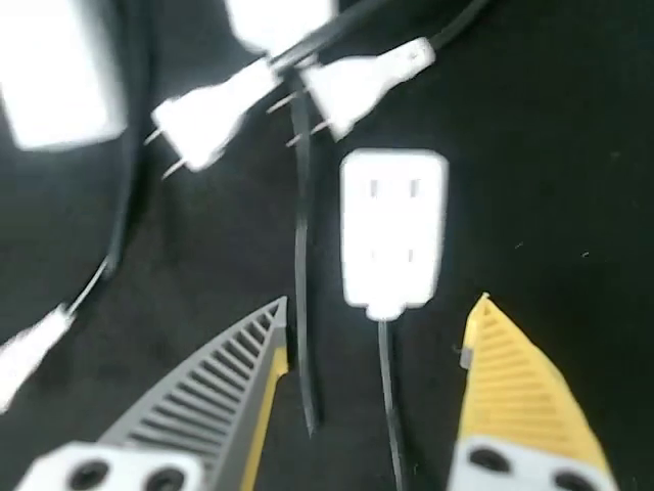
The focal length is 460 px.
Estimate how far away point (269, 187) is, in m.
0.164
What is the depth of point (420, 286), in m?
0.162
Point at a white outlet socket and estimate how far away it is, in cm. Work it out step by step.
Location: (393, 230)
Edges: (394, 149), (394, 319)
Size in pixels = 319 − 149 = 170 px
Actual size ≈ 6.0 cm
Distance from the camera = focal length × actual size / size in pixels = 460 × 6.0 / 170 = 16.2 cm
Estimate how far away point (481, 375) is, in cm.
9.8
